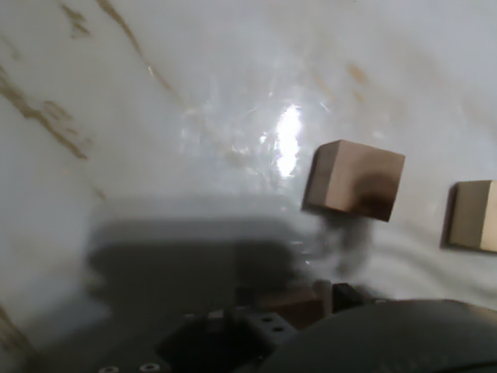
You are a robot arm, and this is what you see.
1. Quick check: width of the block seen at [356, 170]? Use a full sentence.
The estimated width of the block seen at [356, 170] is 4.0 centimetres.
